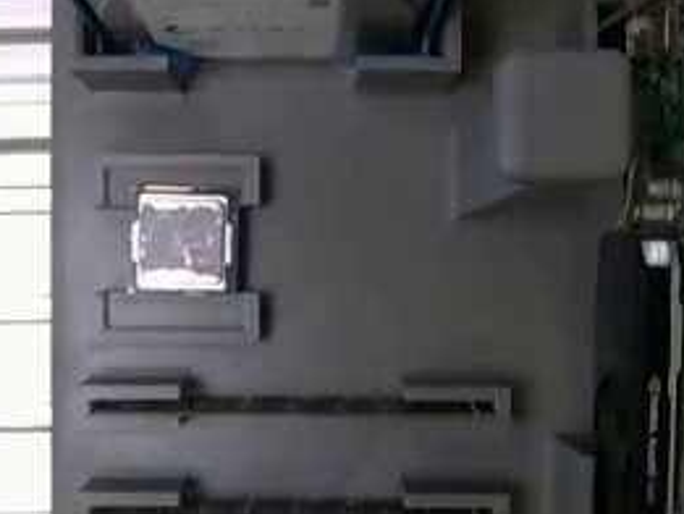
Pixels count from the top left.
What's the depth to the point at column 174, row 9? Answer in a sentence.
The distance between the camera and the point at column 174, row 9 comes out to 300 mm.

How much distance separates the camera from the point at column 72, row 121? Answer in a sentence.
In camera coordinates, the point at column 72, row 121 has a depth of 362 mm.

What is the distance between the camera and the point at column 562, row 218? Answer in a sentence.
The point at column 562, row 218 sits 367 mm from the camera.

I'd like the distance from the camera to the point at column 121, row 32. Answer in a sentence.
From where the picture was taken, the point at column 121, row 32 is about 326 mm away.

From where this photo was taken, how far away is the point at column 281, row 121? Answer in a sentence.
As far as I can tell, the point at column 281, row 121 is 364 mm from the camera.

